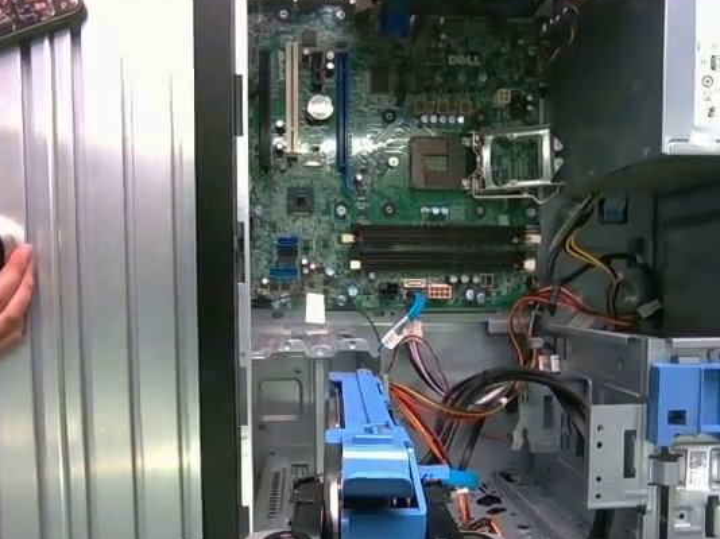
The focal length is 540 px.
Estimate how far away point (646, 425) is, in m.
0.304
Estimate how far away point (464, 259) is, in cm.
43.6
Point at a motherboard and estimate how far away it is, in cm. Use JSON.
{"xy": [371, 111], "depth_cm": 43.0}
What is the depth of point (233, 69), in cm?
27.2
